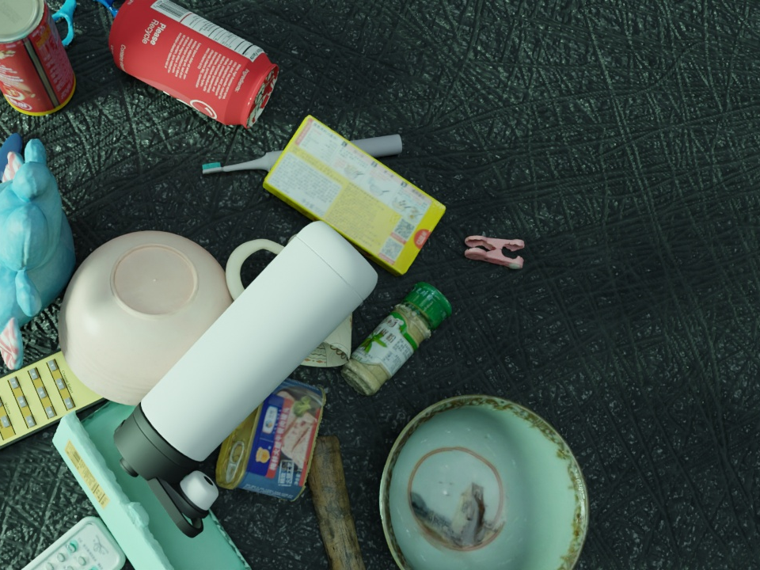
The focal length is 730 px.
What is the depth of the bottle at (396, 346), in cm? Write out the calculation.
Opposite edges: (439, 291), (351, 386)
Physical span parallel to the image plane ≈ 11.4 cm
Span in the image = √((439 - 351)² + (386 - 291)²) = 129 px
Depth = focal length × physical span / span in the image = 730 × 11.4 / 129 = 64.5 cm
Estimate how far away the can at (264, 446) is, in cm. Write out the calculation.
Opposite edges: (288, 378), (257, 493)
Physical span parallel to the image plane ≈ 9.7 cm
Span in the image = √((288 - 257)² + (493 - 378)²) = 119 px
Depth = focal length × physical span / span in the image = 730 × 9.7 / 119 = 59.5 cm
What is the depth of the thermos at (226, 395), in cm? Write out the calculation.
Opposite edges: (334, 229), (150, 489)
Physical span parallel to the image plane ≈ 23.3 cm
Span in the image = √((334 - 150)² + (489 - 229)²) = 319 px
Depth = focal length × physical span / span in the image = 730 × 23.3 / 319 = 53.3 cm
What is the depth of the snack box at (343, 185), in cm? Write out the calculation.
Opposite edges: (284, 147), (426, 242)
Physical span parallel to the image plane ≈ 15.3 cm
Span in the image = √((426 - 284)² + (242 - 147)²) = 171 px
Depth = focal length × physical span / span in the image = 730 × 15.3 / 171 = 65.3 cm
